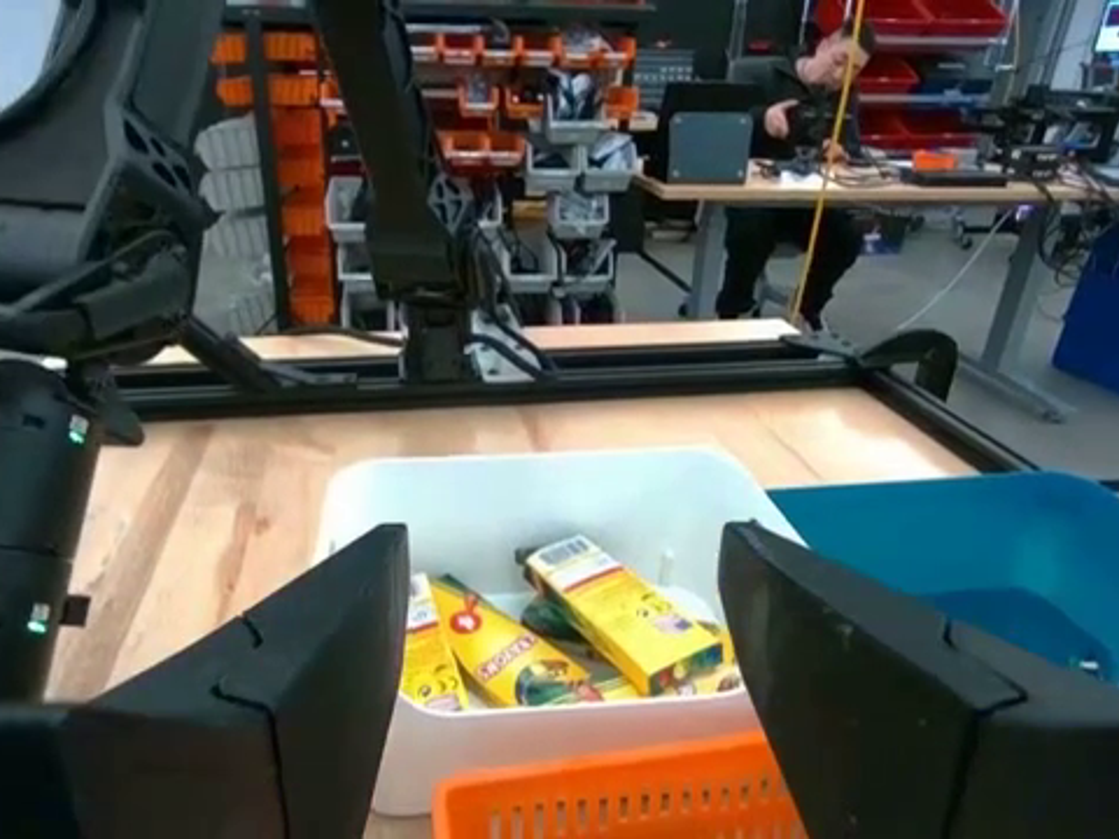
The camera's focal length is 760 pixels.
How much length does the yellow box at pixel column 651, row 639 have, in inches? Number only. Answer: 3.5
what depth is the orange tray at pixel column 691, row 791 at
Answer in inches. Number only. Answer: 9.6
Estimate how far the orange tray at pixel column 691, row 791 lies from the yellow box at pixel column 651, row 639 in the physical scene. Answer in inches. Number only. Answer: 2.7
